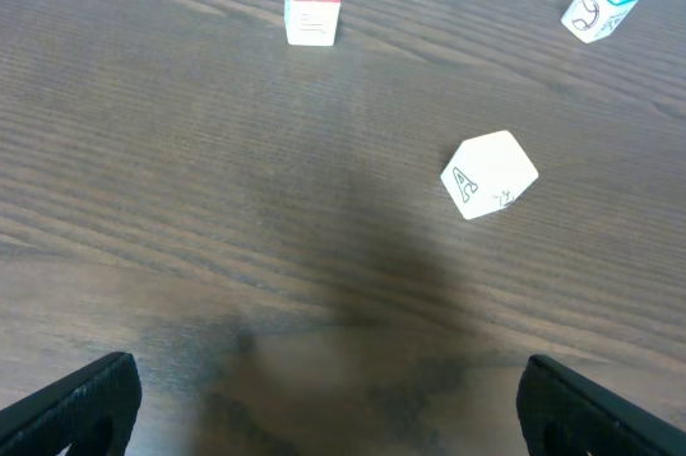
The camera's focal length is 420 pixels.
(1) Relative to the block at (491, 172), is the camera's pointing error a leftward one?
Solution: Yes.
(2) Is 'go right' good advice for getting the gripper to the block at (491, 172), judging by the camera view?
Solution: Yes.
